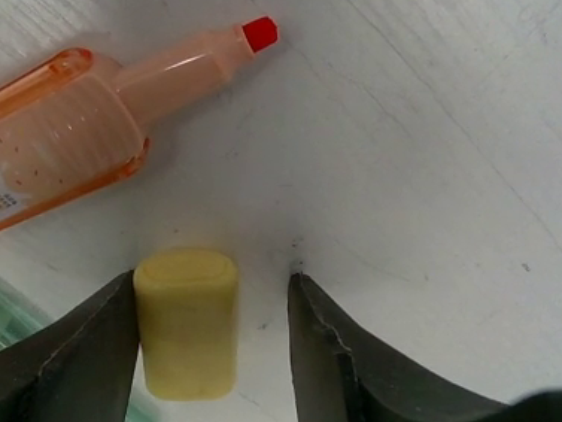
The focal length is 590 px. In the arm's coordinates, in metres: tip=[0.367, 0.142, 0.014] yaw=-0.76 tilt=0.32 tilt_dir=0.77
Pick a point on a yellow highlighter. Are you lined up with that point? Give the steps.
Yellow highlighter: at (187, 288)
Where the gripper would land: (214, 283)
Error right in the image: about -0.005 m
Error up in the image: about 0.011 m
Image right, in the arm's axes = (cos(yaw), sin(yaw)) = (cos(-0.76), sin(-0.76)) = (0.725, -0.689)
Image up, in the arm's axes = (-sin(yaw), cos(yaw)) = (0.689, 0.725)
Move = error right * image right + error up * image up = -0.005 * (0.725, -0.689) + 0.011 * (0.689, 0.725) = (0.004, 0.011) m
Goal = tip + move = (0.367, 0.142) + (0.004, 0.011) = (0.371, 0.153) m
Distance to move = sqrt(0.004^2 + 0.011^2) = 0.012 m
Lined up (within 0.02 m)? 0.012 < 0.02, so yes
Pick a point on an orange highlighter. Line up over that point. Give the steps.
Orange highlighter: at (57, 134)
Where the gripper would land: (214, 283)
Error right in the image: about -0.028 m
Error up in the image: about 0.048 m
Image right, in the arm's axes = (cos(yaw), sin(yaw)) = (cos(-0.76), sin(-0.76)) = (0.725, -0.689)
Image up, in the arm's axes = (-sin(yaw), cos(yaw)) = (0.689, 0.725)
Move = error right * image right + error up * image up = -0.028 * (0.725, -0.689) + 0.048 * (0.689, 0.725) = (0.013, 0.054) m
Goal = tip + move = (0.367, 0.142) + (0.013, 0.054) = (0.380, 0.196) m
Distance to move = sqrt(0.013^2 + 0.054^2) = 0.056 m
Already lined up (within 0.02 m)? 0.056 >= 0.02, so no
